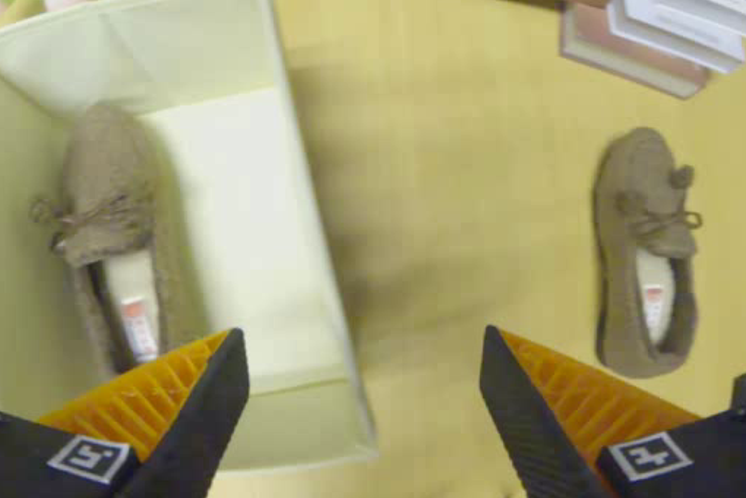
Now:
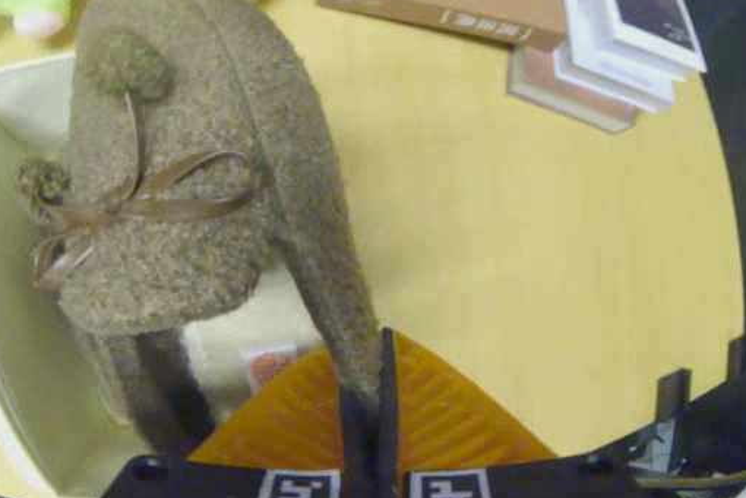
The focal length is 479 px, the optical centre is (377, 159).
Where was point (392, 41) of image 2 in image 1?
[432, 6]
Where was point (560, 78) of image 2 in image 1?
[617, 35]
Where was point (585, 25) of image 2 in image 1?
out of view
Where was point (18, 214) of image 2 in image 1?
[21, 174]
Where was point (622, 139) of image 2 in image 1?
[693, 105]
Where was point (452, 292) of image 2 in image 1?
[502, 274]
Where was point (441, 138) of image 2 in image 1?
[488, 104]
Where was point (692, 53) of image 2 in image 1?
out of view
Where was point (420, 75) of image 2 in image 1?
[464, 39]
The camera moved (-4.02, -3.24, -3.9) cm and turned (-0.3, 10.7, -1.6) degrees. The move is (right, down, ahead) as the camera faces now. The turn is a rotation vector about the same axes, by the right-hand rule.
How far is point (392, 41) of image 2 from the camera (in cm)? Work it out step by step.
Match in image 1: (432, 6)
Lens distortion: too large to triangulate
Estimated depth ≈ 48.5 cm
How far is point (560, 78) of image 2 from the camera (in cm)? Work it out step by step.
Match in image 1: (617, 35)
Lens distortion: too large to triangulate
Estimated depth ≈ 48.7 cm
